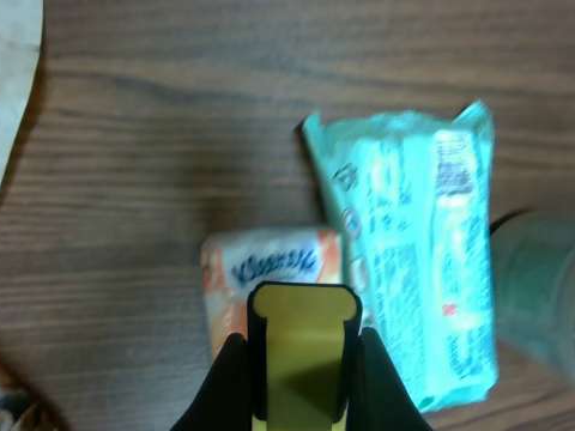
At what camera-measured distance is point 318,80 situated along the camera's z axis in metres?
0.162

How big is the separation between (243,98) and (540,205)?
15.0 cm

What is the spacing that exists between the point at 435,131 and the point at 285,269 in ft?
0.272

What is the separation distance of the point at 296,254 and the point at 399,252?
42mm

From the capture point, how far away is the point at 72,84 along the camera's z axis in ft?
0.482

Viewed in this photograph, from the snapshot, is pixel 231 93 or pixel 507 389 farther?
pixel 507 389

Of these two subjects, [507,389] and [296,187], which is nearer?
[296,187]

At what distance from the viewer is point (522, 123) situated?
0.588 ft

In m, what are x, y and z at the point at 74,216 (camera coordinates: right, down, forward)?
(-0.084, 0.000, 0.153)

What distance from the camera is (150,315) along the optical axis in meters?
0.163

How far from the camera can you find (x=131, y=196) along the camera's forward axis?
0.156 meters

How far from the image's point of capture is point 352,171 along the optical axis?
147 mm

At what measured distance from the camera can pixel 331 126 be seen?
16.0 cm

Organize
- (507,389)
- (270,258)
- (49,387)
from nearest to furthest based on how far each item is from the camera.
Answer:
(270,258)
(49,387)
(507,389)

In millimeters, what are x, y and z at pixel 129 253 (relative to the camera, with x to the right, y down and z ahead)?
(-64, 15, 158)

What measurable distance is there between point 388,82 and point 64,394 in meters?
0.190

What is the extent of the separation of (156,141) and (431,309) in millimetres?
129

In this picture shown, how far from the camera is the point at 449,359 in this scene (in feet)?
0.523

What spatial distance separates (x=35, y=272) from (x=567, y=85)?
0.812ft

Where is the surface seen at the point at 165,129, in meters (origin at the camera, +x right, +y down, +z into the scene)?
(-0.048, -0.034, 0.155)

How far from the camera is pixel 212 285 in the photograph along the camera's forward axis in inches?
5.48

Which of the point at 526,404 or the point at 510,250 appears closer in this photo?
the point at 510,250

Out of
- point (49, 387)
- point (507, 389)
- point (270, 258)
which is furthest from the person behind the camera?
point (507, 389)
